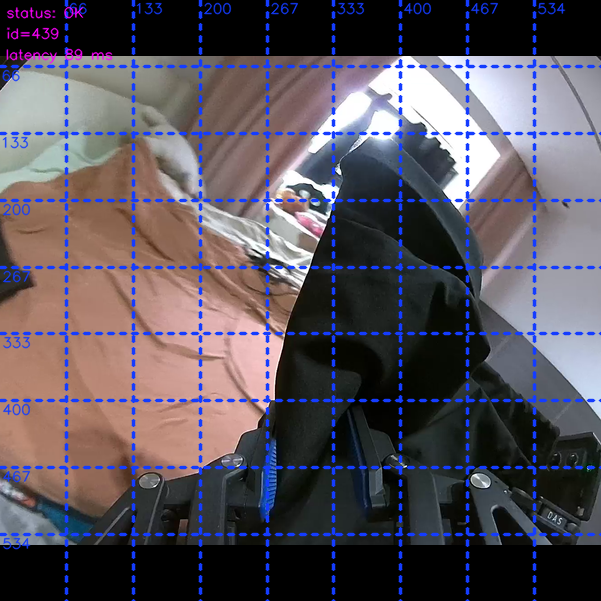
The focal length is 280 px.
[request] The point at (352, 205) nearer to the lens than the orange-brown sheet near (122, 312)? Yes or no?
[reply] Yes.
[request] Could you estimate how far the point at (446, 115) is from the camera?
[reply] Approximately 181 cm.
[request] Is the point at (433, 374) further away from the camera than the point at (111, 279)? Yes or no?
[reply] No.
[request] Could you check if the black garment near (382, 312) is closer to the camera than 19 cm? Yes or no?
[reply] Yes.
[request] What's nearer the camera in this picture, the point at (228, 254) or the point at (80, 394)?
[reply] The point at (80, 394), by the look of it.
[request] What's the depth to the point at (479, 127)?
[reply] Approximately 155 cm.
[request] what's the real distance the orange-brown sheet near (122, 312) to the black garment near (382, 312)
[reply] Close to 62 cm.
